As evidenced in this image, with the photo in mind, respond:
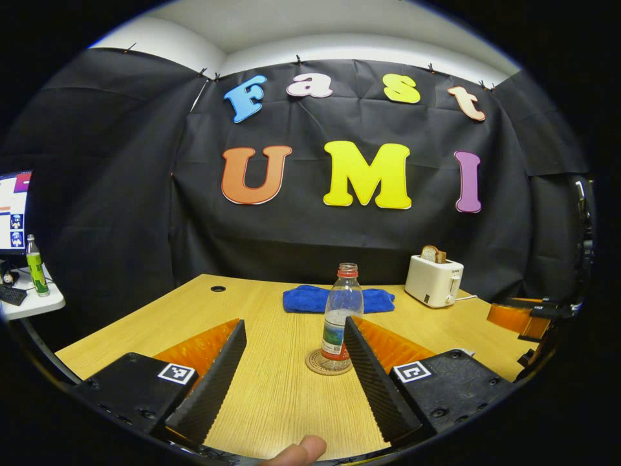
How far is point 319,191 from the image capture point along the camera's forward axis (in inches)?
28.43

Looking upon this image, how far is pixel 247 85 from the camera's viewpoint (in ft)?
2.52

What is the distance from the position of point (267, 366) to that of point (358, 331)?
0.26 meters

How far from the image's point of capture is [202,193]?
732 mm

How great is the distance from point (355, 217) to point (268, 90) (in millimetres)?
816

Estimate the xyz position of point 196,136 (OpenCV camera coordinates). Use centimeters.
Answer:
(-51.8, -51.2, 73.9)

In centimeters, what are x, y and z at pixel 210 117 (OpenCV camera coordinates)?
(-47.8, -64.8, 76.4)

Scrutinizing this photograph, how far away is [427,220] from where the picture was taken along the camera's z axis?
677mm

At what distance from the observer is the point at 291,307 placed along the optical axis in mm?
504

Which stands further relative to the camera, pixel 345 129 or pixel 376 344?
pixel 345 129

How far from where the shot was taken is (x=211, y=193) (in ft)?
2.42

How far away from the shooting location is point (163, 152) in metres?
0.65

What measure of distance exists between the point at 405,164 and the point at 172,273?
1.08 metres

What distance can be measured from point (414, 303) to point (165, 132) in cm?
124.3

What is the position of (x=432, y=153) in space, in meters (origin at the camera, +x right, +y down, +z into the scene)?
(0.502, -0.368, 0.669)

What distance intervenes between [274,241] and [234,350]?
2.054 feet

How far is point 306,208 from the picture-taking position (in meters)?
0.72

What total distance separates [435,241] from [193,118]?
49.47 inches

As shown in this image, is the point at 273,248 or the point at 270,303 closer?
the point at 270,303

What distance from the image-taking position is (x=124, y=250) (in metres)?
0.52

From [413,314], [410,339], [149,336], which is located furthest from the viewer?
[413,314]

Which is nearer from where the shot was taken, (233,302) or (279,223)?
(233,302)

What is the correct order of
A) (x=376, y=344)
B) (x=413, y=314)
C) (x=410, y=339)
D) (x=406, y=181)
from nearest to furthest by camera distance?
(x=376, y=344) → (x=410, y=339) → (x=413, y=314) → (x=406, y=181)
